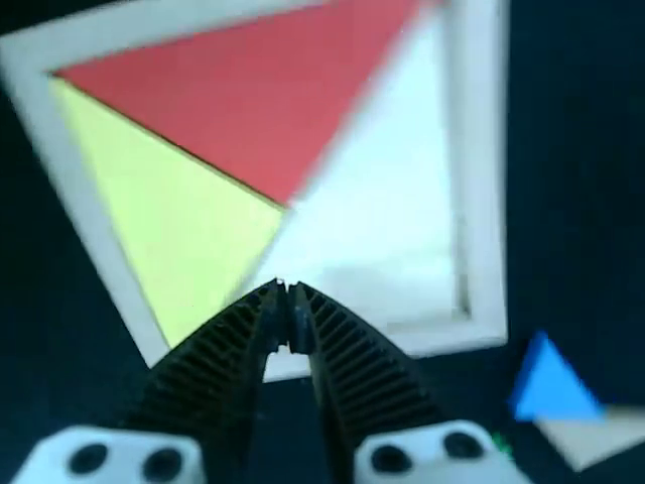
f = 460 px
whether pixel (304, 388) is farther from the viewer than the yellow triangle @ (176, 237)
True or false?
true

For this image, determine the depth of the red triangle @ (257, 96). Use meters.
0.125

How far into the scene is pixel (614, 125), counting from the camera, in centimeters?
13.1

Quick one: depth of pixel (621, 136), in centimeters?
13.2

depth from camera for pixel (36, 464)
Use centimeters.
6.9

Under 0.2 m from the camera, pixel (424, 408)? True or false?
true

